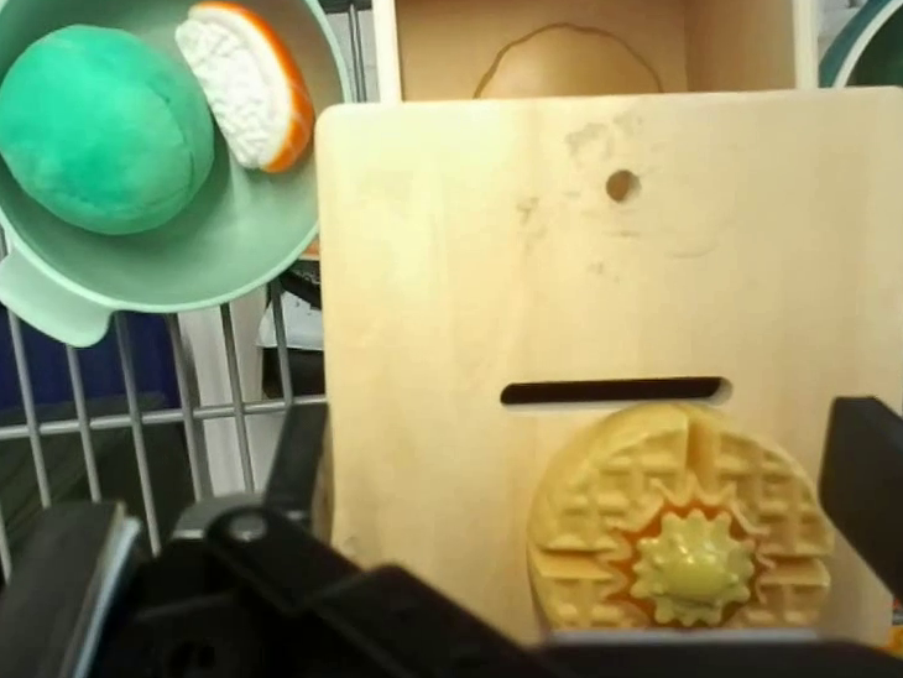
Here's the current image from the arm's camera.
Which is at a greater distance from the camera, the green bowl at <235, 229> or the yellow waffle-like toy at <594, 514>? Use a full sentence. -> Between the green bowl at <235, 229> and the yellow waffle-like toy at <594, 514>, the one lying at greater depth is the green bowl.
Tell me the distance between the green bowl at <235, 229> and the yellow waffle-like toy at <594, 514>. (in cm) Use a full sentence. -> The direct distance between the green bowl at <235, 229> and the yellow waffle-like toy at <594, 514> works out to 16.3 centimetres.
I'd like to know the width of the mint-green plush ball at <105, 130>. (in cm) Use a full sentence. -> The width of the mint-green plush ball at <105, 130> is 6.4 centimetres.
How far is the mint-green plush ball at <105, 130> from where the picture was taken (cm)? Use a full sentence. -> In camera coordinates, the mint-green plush ball at <105, 130> has a depth of 26.1 centimetres.
